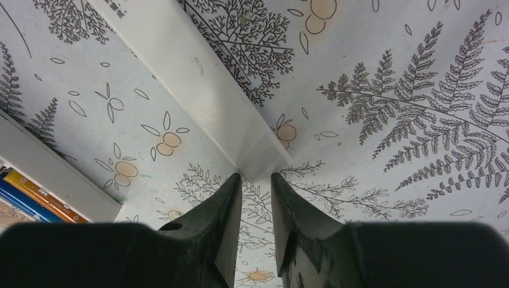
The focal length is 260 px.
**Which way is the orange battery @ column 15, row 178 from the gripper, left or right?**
Pretty sure it's left.

